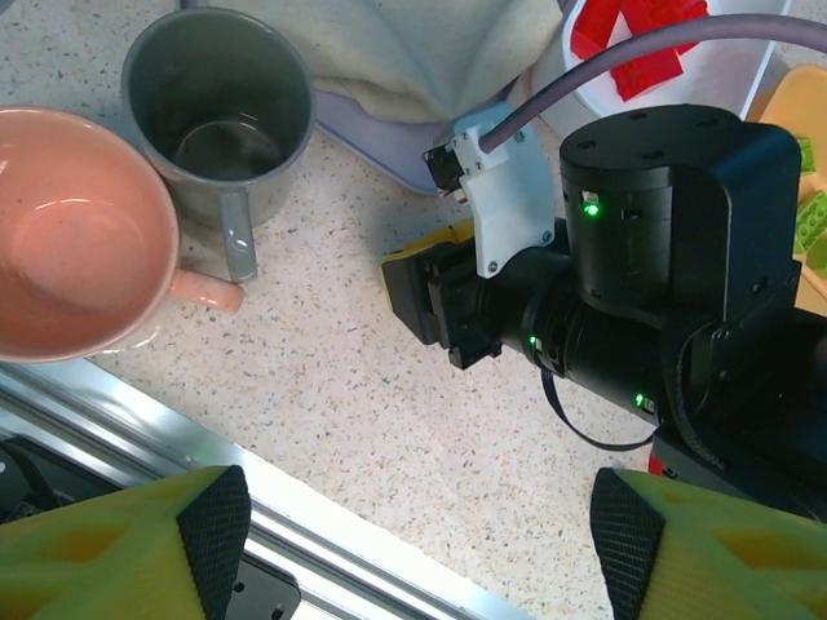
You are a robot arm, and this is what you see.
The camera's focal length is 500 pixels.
> Would you say the pink mug seen at (x=70, y=234) is to the right of my fingertips? Write 1 for yes and 0 for no.
0
> Looking through the camera, how would the upright grey mug seen at (x=221, y=110) have to move, left/right, up/down and forward/back, to end up at the pink mug seen at (x=70, y=234)? (Unit: inches)
left: 3.1, down: 3.1, back: 0.9
